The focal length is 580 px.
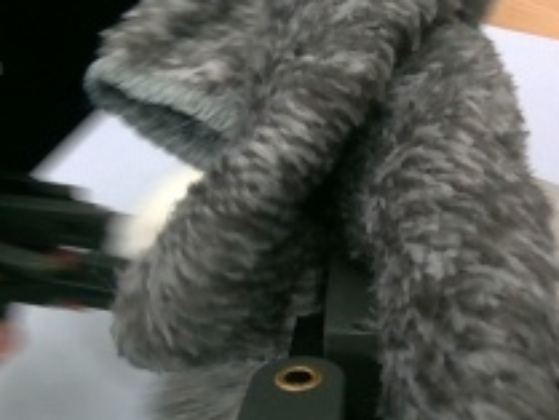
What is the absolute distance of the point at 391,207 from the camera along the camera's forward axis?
0.08 metres

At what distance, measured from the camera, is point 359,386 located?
85 mm

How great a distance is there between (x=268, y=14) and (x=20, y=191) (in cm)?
22.2

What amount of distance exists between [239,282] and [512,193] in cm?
4.6

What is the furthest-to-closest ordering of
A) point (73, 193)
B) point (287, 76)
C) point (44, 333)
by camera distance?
point (44, 333) > point (73, 193) > point (287, 76)

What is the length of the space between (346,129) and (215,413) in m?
0.27

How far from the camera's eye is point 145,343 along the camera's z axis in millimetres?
114

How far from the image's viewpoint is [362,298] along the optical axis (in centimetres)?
9.1

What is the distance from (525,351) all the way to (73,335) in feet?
1.32

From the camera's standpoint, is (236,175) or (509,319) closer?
(509,319)

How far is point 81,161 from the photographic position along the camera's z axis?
551 millimetres

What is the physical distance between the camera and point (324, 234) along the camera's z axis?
102mm

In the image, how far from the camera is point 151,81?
0.12 m

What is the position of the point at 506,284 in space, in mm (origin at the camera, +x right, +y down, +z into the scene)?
(28, 9, 69)

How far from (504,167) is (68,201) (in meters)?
0.25

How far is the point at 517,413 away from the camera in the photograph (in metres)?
0.06

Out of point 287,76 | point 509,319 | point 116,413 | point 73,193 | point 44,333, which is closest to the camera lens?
point 509,319

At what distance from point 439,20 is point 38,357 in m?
0.41

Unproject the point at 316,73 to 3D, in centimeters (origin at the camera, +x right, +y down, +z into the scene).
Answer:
(0.6, -2.0, 8.8)

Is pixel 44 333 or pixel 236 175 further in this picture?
pixel 44 333

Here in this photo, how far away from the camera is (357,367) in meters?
0.09

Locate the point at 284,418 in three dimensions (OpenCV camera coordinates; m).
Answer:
(0.001, 0.025, 0.068)

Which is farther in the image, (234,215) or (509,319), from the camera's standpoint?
(234,215)
